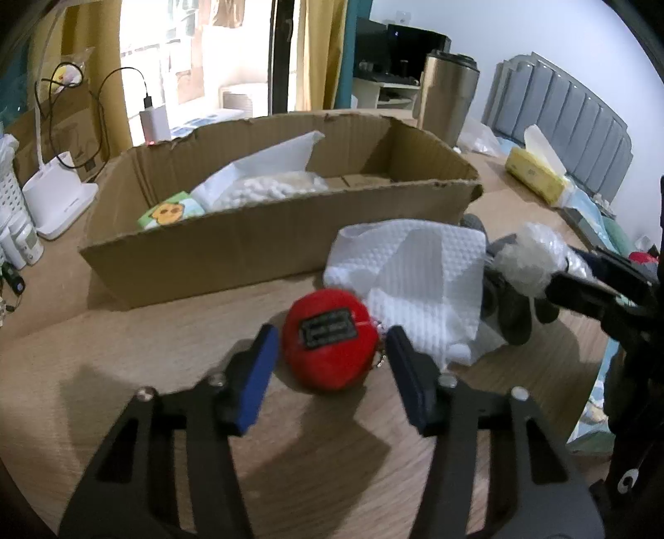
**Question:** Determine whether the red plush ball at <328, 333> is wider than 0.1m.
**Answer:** no

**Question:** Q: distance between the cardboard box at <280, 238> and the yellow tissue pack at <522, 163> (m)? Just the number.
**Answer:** 0.420

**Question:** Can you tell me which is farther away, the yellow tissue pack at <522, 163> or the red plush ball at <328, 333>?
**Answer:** yellow tissue pack

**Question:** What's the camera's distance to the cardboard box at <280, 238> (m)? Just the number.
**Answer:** 0.128

